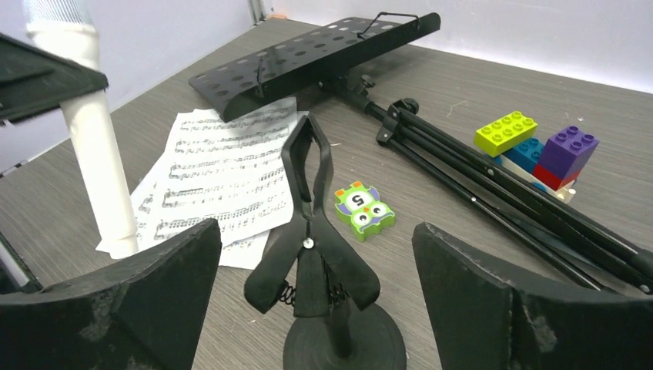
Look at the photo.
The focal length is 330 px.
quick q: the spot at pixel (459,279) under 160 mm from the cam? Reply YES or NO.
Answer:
YES
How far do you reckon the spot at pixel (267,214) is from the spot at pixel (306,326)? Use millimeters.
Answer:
141
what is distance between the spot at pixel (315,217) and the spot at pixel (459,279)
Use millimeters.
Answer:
53
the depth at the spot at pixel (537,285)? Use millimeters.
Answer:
76
